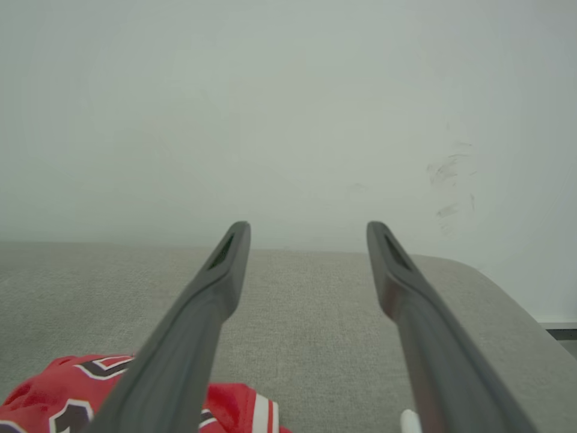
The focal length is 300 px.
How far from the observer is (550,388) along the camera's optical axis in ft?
0.826

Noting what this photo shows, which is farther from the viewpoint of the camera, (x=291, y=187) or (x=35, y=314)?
(x=291, y=187)

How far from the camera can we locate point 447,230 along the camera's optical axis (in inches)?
25.43

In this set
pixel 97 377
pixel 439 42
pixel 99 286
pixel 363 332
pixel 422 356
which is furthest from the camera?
pixel 439 42

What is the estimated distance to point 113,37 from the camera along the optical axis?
53.0cm

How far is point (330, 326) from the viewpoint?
315 millimetres

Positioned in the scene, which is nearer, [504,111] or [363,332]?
[363,332]

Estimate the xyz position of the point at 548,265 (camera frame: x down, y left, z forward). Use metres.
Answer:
(0.122, -0.645, 0.678)

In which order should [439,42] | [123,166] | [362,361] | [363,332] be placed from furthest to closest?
[123,166]
[439,42]
[363,332]
[362,361]

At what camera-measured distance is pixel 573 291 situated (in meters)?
0.708

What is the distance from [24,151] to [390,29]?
0.764 meters

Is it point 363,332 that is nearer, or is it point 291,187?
point 363,332

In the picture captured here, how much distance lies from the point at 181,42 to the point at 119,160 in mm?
264

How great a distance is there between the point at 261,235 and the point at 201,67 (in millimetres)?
355

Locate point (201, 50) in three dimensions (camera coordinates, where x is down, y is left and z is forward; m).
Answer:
(-0.302, 0.158, 0.533)

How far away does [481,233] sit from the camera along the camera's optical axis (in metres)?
0.647

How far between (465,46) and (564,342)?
0.832m

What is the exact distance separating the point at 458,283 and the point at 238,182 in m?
0.442

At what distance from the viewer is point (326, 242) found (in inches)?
26.19

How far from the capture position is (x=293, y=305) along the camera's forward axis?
1.124ft

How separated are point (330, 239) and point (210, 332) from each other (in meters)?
0.597

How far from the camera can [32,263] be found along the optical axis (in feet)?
1.361

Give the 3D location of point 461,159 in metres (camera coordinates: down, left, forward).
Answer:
(-0.120, -0.360, 0.586)
